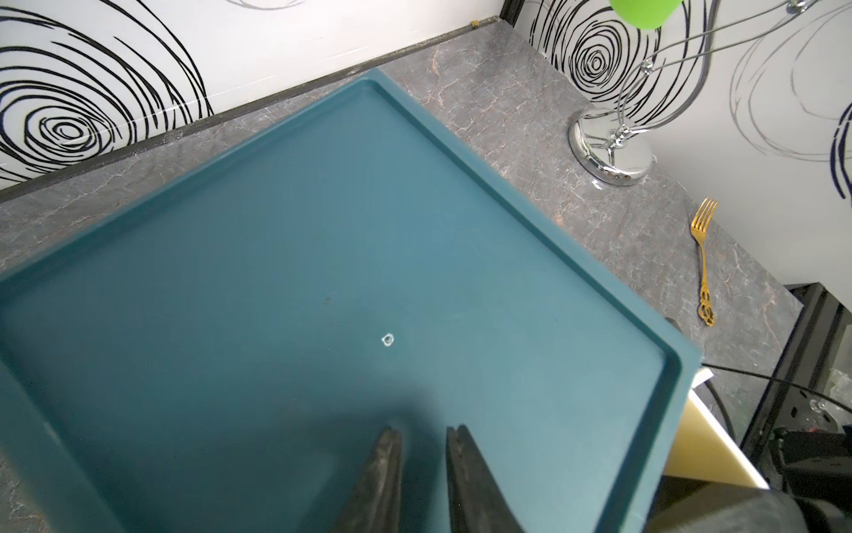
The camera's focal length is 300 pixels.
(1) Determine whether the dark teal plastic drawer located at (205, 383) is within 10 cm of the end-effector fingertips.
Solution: yes
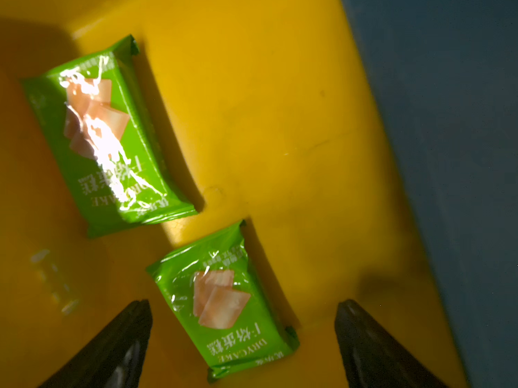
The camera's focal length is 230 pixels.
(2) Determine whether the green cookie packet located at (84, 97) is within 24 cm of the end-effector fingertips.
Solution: yes
